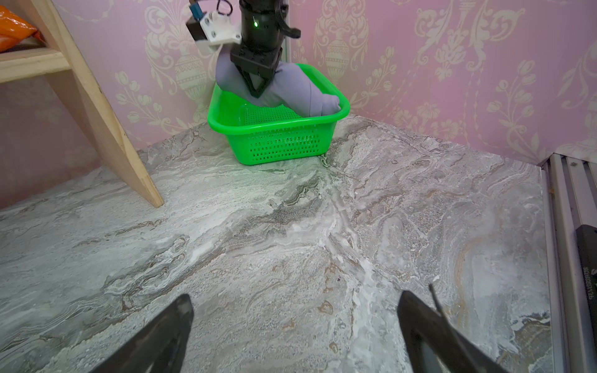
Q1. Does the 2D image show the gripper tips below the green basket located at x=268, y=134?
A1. Yes

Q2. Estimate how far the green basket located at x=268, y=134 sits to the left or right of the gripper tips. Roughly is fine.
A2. Left 2in

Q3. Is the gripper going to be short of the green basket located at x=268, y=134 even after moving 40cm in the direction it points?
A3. No

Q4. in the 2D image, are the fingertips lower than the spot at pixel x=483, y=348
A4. No

